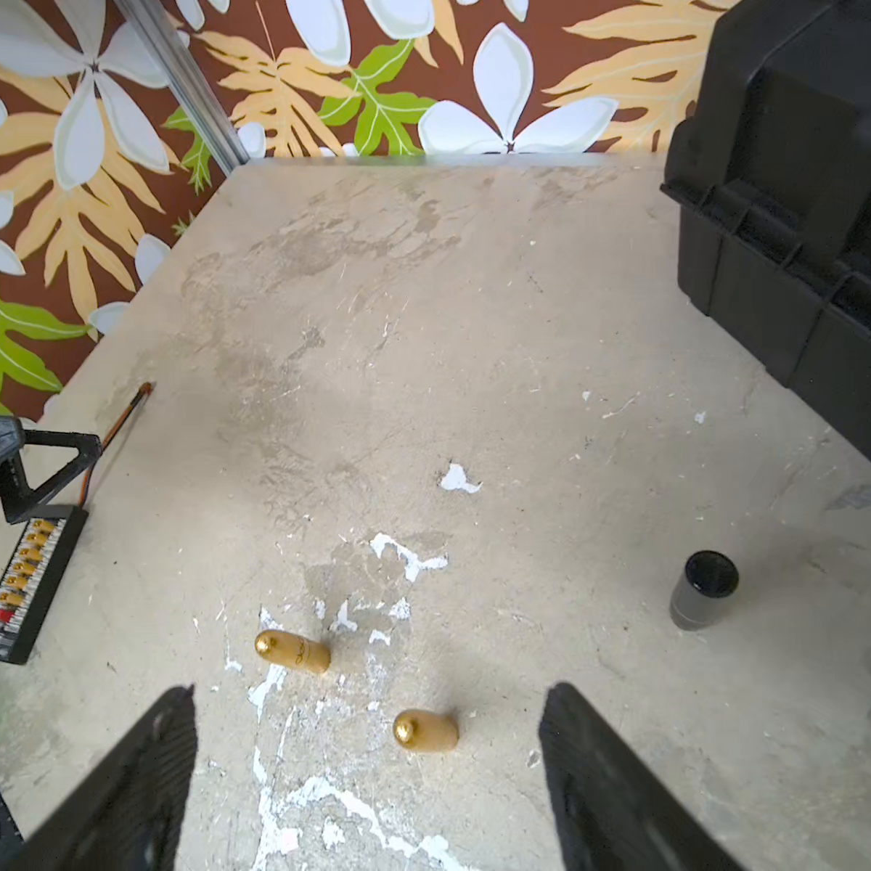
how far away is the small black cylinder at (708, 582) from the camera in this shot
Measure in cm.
21.5

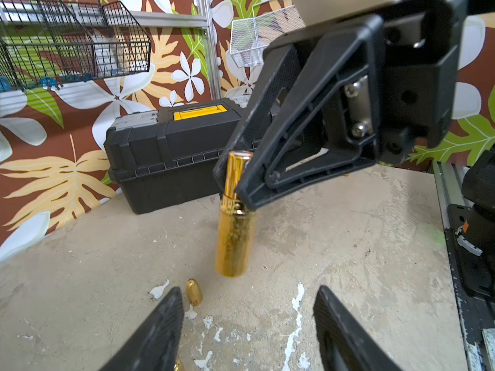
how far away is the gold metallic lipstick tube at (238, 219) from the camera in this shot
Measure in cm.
10.2

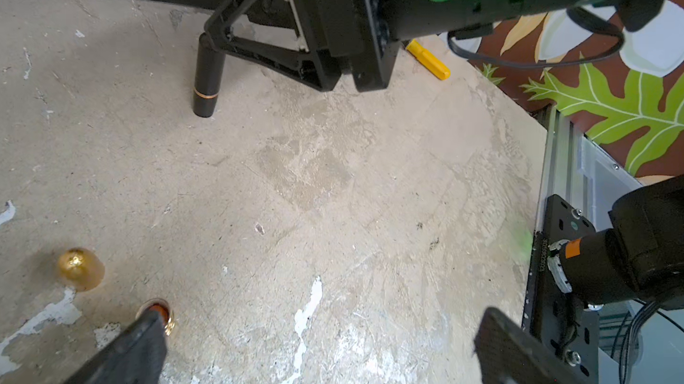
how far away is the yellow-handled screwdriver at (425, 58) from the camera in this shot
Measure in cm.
46.2

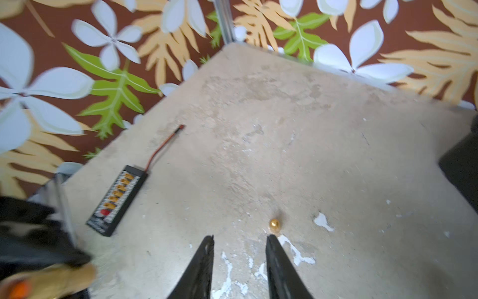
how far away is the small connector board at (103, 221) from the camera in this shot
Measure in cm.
36.6

